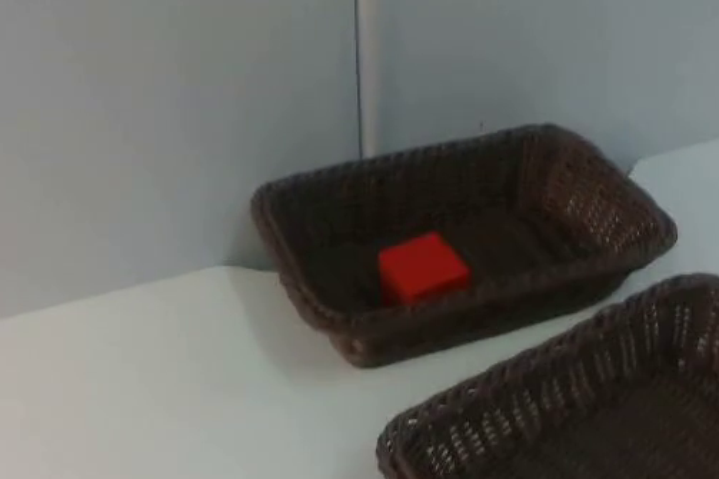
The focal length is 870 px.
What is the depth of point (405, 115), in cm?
71.4
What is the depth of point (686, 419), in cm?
58.4
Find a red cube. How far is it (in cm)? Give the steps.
Location: (423, 269)
Endpoints: (380, 280), (459, 256)
Size in the image = √((459 − 380)² + (280 − 256)²) = 83 px
Actual size ≈ 6.0 cm
Distance from the camera = focal length × actual size / size in the image = 870 × 6.0 / 83 = 62.9 cm
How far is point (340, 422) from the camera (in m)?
0.599
